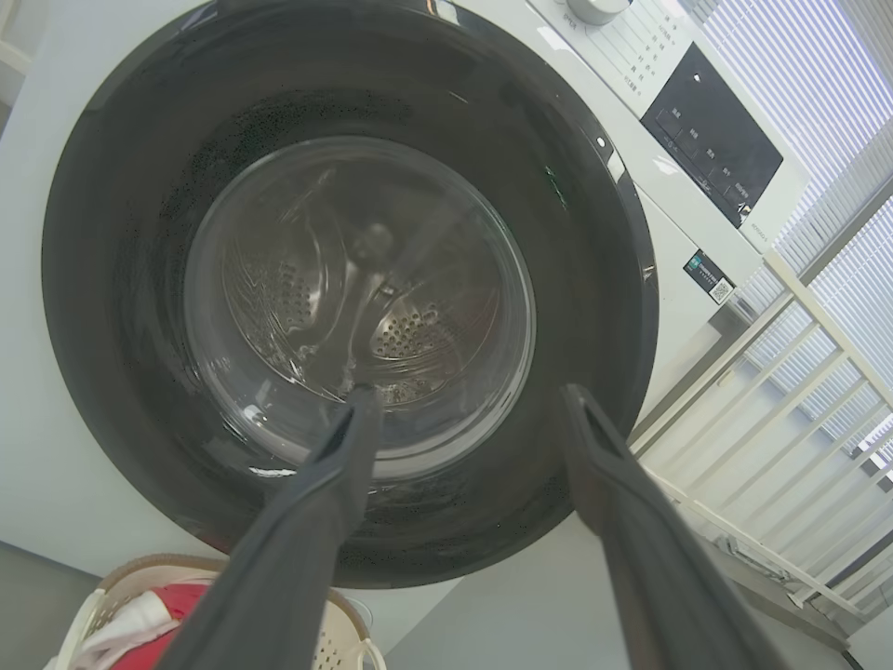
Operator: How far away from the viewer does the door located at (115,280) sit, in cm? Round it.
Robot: Somewhere near 36 cm.
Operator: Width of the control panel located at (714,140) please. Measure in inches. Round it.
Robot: Approximately 3 in.
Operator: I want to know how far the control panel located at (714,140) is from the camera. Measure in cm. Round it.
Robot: 42 cm or so.
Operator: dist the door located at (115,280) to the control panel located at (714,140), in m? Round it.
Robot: ~0.55 m
